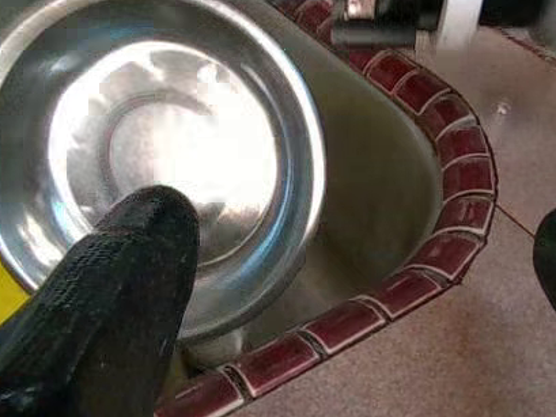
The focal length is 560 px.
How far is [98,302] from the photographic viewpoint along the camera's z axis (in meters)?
0.066

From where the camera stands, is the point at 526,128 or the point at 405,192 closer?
the point at 526,128

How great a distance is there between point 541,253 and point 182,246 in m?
0.065

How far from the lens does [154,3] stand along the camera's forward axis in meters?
0.175

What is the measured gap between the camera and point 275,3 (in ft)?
0.959

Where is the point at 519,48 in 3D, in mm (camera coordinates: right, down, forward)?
(118, -78, 252)

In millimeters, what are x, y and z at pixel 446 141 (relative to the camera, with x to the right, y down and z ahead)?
(65, -26, 205)

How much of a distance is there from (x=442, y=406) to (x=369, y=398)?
1.7 cm

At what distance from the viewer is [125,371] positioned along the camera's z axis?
7.1 centimetres

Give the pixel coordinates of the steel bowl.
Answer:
(143, 148)

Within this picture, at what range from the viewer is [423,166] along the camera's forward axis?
214mm

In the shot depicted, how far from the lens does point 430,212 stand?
0.635 feet

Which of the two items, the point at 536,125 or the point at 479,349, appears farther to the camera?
the point at 536,125

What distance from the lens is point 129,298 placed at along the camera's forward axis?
7.1 centimetres

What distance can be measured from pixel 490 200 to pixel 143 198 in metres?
0.119

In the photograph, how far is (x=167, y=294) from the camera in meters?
0.087

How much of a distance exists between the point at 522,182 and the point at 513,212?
0.055ft

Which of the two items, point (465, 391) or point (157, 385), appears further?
point (465, 391)
